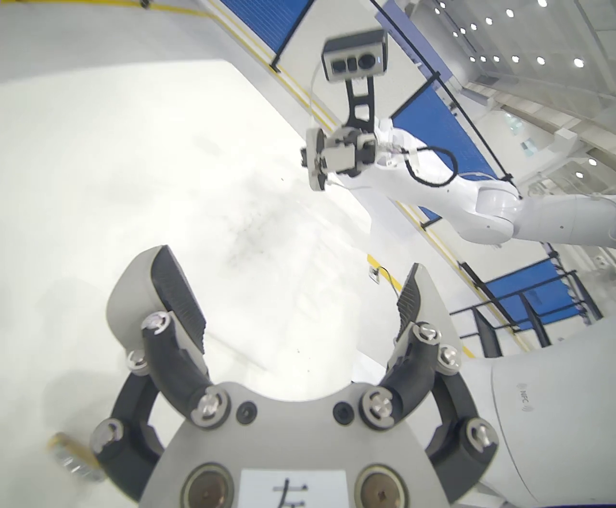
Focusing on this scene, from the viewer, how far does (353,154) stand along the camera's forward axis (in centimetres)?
23.3

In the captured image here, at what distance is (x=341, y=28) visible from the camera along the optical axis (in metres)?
2.20

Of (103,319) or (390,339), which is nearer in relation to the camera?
(103,319)

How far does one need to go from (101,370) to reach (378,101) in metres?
3.20

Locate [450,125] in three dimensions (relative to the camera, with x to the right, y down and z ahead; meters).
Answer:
(1.663, -1.419, 2.442)

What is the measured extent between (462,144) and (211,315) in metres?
3.25

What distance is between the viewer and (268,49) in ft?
8.14

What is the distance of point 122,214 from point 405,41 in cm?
309.7

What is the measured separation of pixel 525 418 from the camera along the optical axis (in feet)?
0.91

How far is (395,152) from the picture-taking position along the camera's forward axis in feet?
1.04

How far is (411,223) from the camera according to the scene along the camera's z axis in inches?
132.72

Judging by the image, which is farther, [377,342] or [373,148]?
[377,342]

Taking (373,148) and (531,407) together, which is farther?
(531,407)

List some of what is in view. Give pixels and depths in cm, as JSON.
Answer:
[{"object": "padlock", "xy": [72, 457], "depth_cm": 13.2}]

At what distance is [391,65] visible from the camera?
230.8cm

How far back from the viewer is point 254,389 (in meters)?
0.26

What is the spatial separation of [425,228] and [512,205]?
3.54 meters

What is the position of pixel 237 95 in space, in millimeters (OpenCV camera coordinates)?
(-143, -366, 514)
